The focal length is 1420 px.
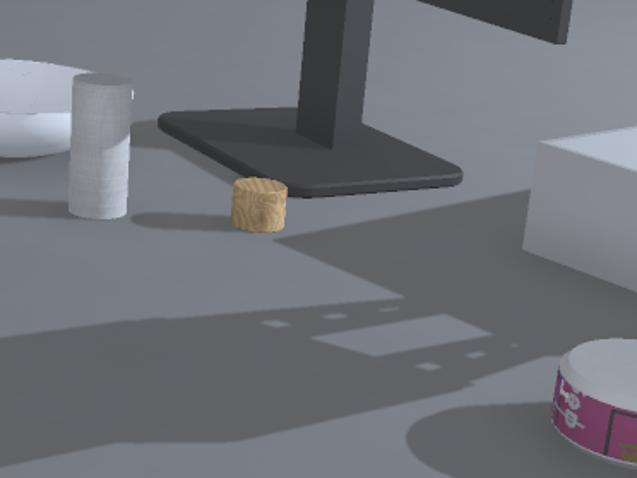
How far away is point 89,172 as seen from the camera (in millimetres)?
909

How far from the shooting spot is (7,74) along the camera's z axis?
3.744ft

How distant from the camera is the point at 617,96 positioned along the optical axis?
1.490 meters

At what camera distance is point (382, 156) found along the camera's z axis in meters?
1.106

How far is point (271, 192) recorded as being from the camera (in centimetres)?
91.9

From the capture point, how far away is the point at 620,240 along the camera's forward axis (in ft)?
2.902

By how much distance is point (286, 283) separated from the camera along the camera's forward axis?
838 millimetres

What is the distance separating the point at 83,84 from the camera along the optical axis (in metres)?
0.895

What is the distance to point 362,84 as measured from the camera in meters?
1.105
